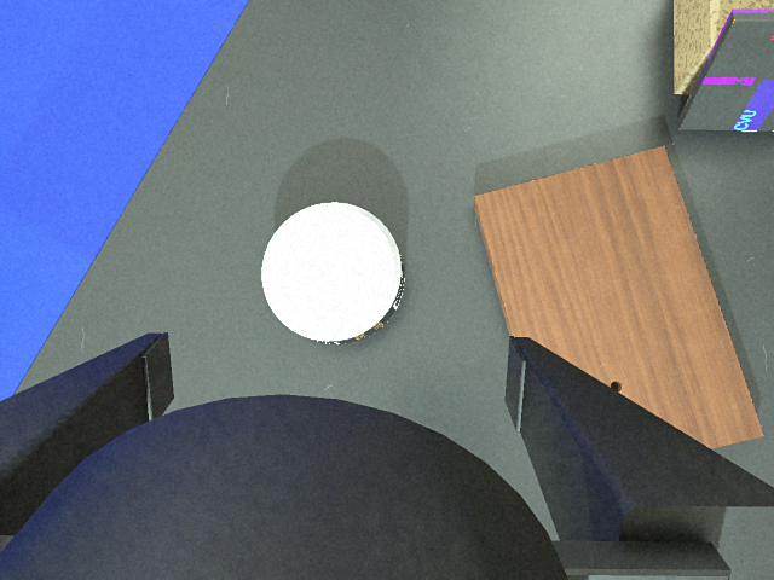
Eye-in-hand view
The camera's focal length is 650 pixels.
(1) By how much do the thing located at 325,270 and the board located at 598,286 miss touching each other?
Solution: 0.053 m
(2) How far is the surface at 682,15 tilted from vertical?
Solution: 0 deg
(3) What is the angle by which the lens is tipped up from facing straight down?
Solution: 11 deg
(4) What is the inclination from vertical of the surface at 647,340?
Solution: 90 deg
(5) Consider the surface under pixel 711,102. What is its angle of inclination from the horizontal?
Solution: 74 deg
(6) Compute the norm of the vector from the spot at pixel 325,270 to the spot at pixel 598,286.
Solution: 0.163 m
